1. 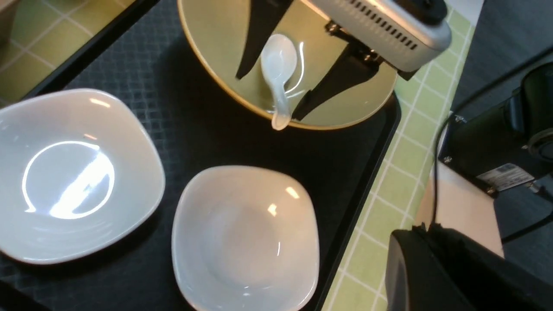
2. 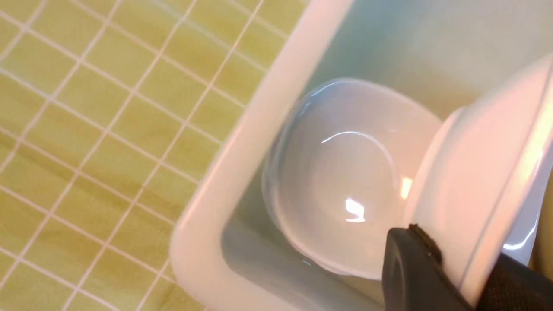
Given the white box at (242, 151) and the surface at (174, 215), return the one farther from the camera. The surface at (174, 215)
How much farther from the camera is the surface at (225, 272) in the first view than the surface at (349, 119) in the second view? 56 mm
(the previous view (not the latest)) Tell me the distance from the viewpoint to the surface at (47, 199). Approx. 303 mm
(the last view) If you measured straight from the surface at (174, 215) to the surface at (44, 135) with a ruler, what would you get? Approx. 118 mm
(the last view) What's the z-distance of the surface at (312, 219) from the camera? Approx. 261 mm
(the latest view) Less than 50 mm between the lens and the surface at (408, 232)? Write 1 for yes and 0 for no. 0
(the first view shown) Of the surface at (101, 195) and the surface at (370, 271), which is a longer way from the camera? The surface at (370, 271)
